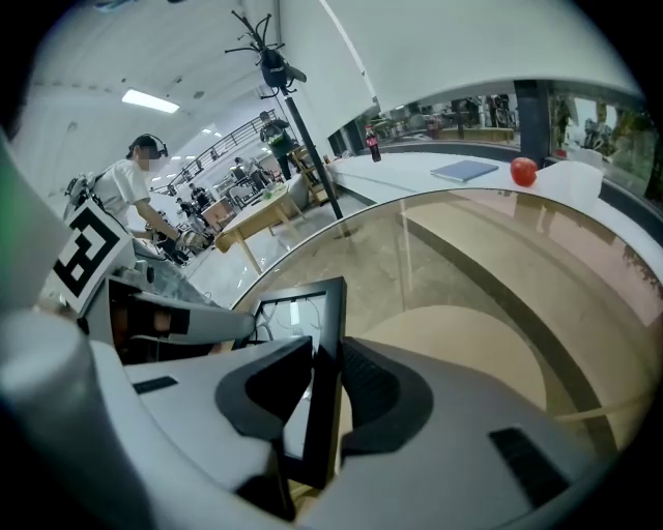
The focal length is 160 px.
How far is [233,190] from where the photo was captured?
2.351m

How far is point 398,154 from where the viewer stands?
90.1 cm

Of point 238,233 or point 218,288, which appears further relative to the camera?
point 218,288

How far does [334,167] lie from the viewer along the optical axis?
5.850ft

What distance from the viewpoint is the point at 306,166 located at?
1.994 m

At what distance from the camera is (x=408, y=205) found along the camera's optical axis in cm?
25.6

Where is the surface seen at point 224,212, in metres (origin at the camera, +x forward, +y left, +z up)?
(3.041, 2.421, 1.131)

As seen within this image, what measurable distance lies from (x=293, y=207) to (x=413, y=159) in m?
1.521

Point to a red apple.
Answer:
(523,172)

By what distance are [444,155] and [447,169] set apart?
280 mm

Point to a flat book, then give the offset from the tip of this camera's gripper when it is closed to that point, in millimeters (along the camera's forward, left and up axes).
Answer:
(466, 170), offset (274, -455, 362)

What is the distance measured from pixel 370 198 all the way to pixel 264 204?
82.8cm

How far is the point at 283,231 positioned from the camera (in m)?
1.756

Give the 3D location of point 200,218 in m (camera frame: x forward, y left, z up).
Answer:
(2.992, 3.096, 1.038)

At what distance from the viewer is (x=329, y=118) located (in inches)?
56.51

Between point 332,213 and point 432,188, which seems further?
point 332,213

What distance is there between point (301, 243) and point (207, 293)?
1.776 metres

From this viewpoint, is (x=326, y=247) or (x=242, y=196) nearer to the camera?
(x=326, y=247)

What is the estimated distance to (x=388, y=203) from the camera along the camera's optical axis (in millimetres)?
268
